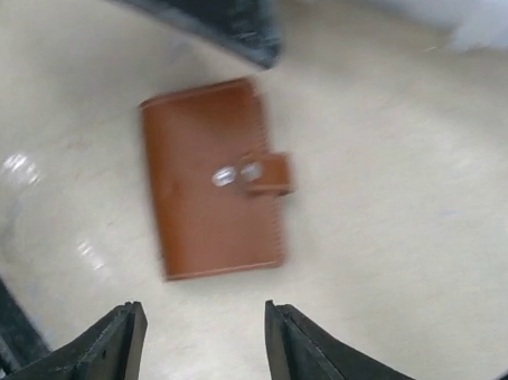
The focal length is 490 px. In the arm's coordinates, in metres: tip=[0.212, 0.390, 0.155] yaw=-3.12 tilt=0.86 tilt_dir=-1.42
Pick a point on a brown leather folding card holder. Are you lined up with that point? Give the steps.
Brown leather folding card holder: at (220, 179)
Going straight down, the gripper lands at: (240, 261)
Gap right in the image ≈ -0.011 m
Gap up in the image ≈ 0.046 m
Image right, in the arm's axes = (cos(yaw), sin(yaw)) = (cos(-3.12), sin(-3.12)) = (-1.000, -0.022)
Image up, in the arm's axes = (-sin(yaw), cos(yaw)) = (0.022, -1.000)
Move = gap right × image right + gap up × image up = -0.011 × (-1.000, -0.022) + 0.046 × (0.022, -1.000) = (0.012, -0.046) m
New position = tip + move = (0.212, 0.390) + (0.012, -0.046) = (0.224, 0.344) m
Distance to move = √(0.012² + (-0.046)²) = 0.048 m
Lined up (within 0.02 m)? 0.048 ≥ 0.02, so no
